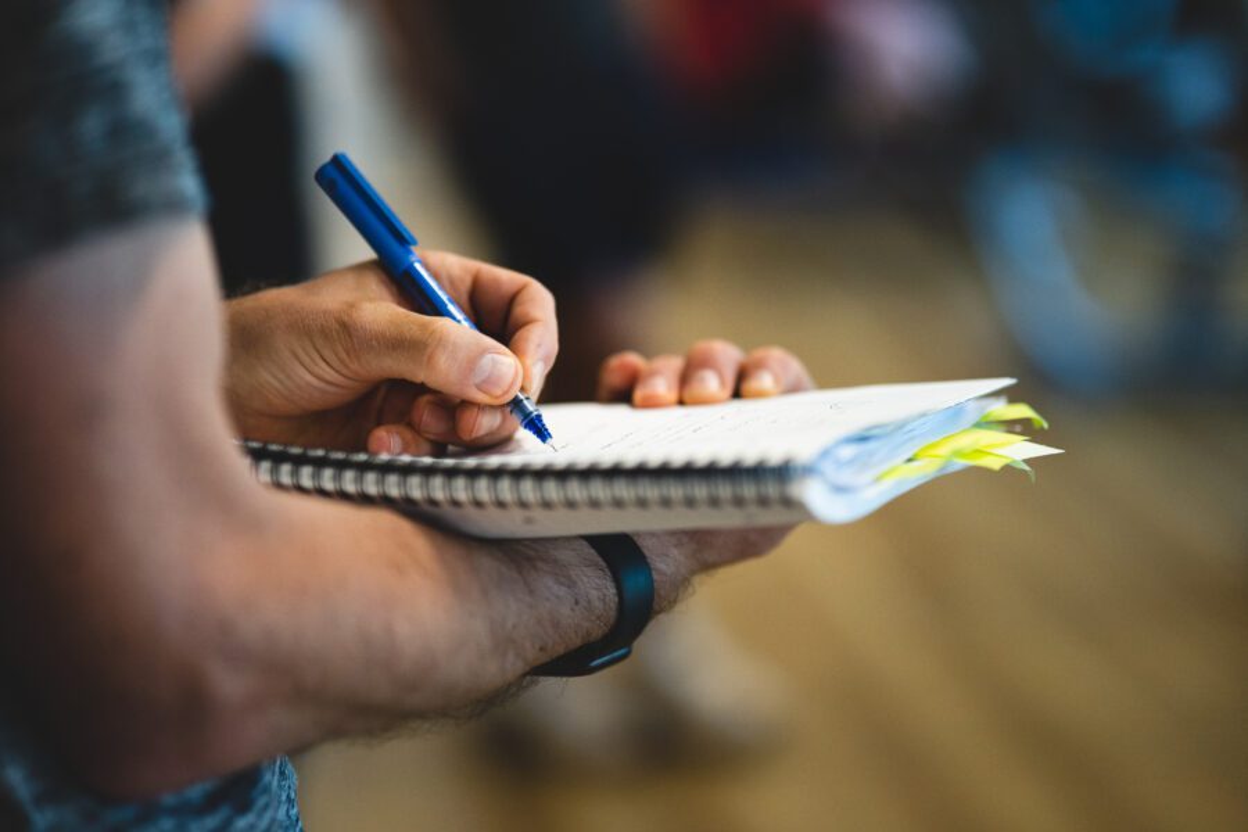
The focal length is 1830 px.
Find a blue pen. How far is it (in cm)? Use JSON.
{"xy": [402, 258], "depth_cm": 74.8}
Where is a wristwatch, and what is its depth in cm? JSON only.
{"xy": [626, 609], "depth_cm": 67.7}
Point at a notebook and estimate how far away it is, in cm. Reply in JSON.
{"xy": [671, 462], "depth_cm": 58.6}
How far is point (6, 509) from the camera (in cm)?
52.5
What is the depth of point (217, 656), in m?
0.547
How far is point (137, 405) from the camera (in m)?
0.522
